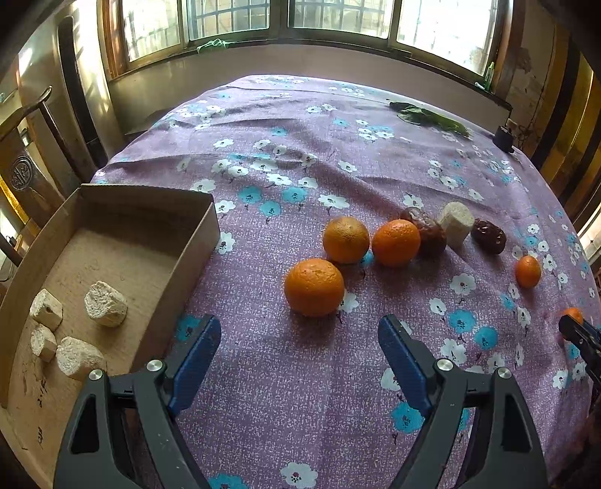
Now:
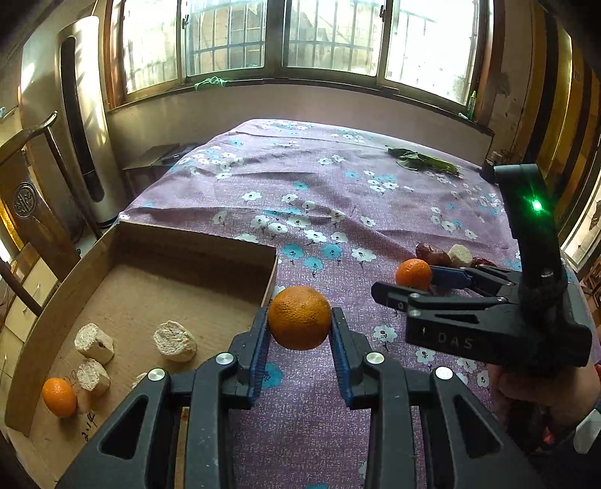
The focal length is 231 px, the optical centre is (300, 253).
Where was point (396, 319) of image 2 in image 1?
[362, 283]
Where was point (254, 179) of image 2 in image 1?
[231, 127]
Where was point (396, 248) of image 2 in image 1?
[376, 196]
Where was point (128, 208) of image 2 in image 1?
[106, 165]
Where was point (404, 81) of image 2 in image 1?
[418, 45]
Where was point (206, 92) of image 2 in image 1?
[208, 55]
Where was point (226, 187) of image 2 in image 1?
[201, 136]
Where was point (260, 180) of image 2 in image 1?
[237, 128]
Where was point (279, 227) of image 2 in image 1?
[239, 169]
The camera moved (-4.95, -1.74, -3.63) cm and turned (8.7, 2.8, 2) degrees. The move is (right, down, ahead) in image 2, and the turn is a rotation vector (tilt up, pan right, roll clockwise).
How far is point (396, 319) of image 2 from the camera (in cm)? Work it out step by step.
Same point in image 1: (362, 283)
Lens distortion: too large to triangulate
Estimated depth ≈ 18.9 cm
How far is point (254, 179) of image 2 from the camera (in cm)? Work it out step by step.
Same point in image 1: (231, 127)
Lens distortion: too large to triangulate
Estimated depth ≈ 35.0 cm
